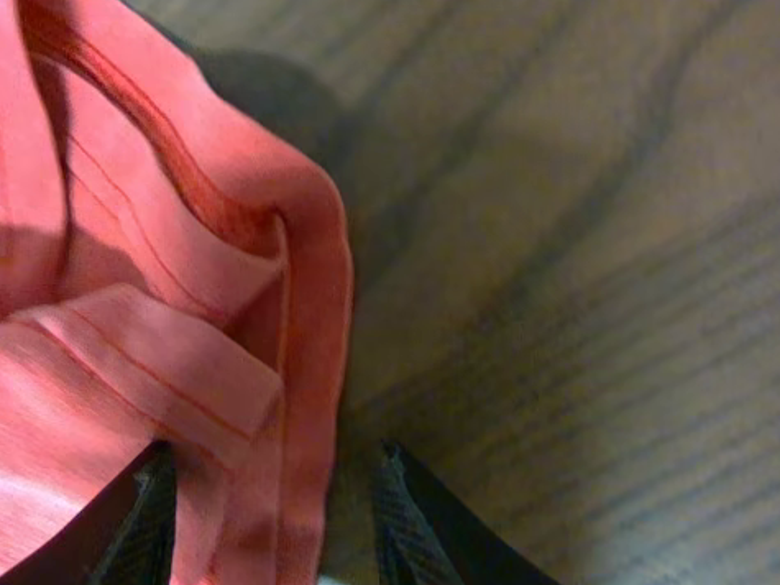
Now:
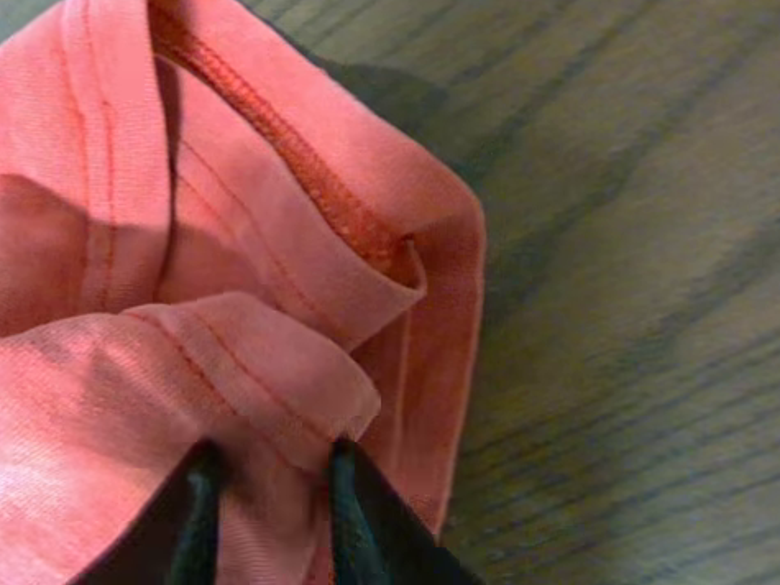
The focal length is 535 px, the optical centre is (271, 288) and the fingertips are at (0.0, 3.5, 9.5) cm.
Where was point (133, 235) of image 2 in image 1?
[30, 234]
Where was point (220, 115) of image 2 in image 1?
[101, 110]
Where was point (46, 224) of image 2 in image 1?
out of view
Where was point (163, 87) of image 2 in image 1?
[45, 88]
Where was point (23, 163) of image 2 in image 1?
out of view
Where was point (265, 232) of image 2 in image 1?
[143, 222]
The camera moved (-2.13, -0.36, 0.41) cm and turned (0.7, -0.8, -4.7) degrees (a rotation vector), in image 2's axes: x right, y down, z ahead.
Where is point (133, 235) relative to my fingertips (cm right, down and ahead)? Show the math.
In image 1: (30, 234)
Lens distortion: small
Corrected for the turn = (30, 234) rotated by (-0.7, 0.8, 4.7) degrees = (44, 222)
Parallax in x = 44 - 133 = -89 px
Pixels from centre = 44 - 271 = -227 px
Depth = (focal length × move right - pixels from centre × move ahead) / parallax = (535 × (-2.13) - (-227) × 0.41) / (-89) = (-1139.55 - (-93.07)) / (-89) = -1046.48 / (-89) = 11.8 cm
Right of the camera = (x - centre x) × depth / focal length = (133 - 271) × 11.8 / 535 = -3.0 cm
Down from the camera = (y - centre y) × depth / focal length = (235 - 288) × 11.8 / 535 = -1.2 cm
From the fingertips = (right, down, depth) - fingertips = (-3.0, -1.2, 11.8) - (0.0, 3.5, 9.5) = (-3.0, -4.7, 2.3) cm
Between the fingers? no
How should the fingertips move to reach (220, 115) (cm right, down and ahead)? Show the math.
In image 1: (101, 110)
Lens distortion: small
Corrected for the turn = (101, 110) rotated by (-0.7, 0.8, 4.7) degrees = (125, 105)
Parallax in x = 125 - 220 = -95 px
Pixels from centre = 125 - 271 = -146 px
Depth = (focal length × move right - pixels from centre × move ahead) / parallax = (535 × (-2.13) - (-146) × 0.41) / (-95) = (-1139.55 - (-59.86)) / (-95) = -1079.69 / (-95) = 11.4 cm
Right of the camera = (x - centre x) × depth / focal length = (220 - 271) × 11.4 / 535 = -1.1 cm
Down from the camera = (y - centre y) × depth / focal length = (115 - 288) × 11.4 / 535 = -3.7 cm
From the fingertips = (right, down, depth) - fingertips = (-1.1, -3.7, 11.4) - (0.0, 3.5, 9.5) = (-1.1, -7.2, 1.9) cm
Between the fingers? no
